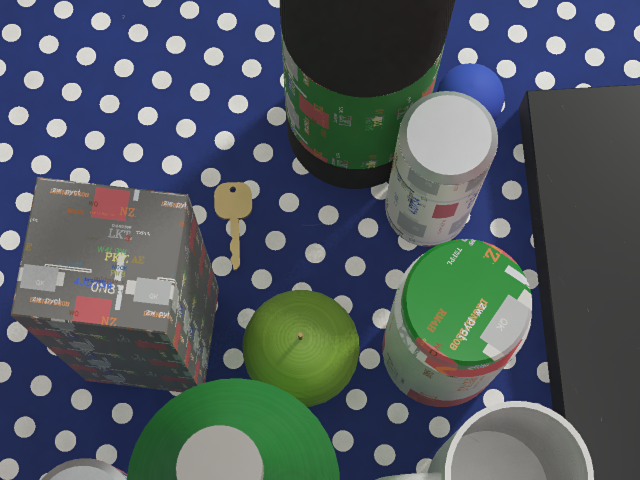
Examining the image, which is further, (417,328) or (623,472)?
(623,472)

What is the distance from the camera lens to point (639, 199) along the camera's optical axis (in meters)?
0.75

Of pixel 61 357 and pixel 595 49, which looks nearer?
pixel 61 357

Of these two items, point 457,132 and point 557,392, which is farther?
point 557,392

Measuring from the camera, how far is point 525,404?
24.85 inches

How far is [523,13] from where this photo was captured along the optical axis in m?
0.81

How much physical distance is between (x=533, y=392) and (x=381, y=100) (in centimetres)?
22.2

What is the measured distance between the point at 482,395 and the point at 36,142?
326mm

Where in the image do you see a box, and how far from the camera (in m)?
(118,284), 0.562 m

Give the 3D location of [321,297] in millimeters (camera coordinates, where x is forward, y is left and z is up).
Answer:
(711, -1, -33)

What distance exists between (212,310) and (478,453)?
181mm

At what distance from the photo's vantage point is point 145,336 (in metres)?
0.57

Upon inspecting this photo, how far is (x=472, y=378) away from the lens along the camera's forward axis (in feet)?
2.08

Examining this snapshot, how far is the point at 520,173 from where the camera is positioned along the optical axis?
78.4 cm

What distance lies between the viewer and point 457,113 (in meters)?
0.65

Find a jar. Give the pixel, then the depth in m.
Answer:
(456, 322), 0.615 m

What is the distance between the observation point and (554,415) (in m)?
0.63

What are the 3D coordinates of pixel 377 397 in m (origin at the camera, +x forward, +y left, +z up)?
(0.745, -0.035, -0.096)

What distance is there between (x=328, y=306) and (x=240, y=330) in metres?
0.08
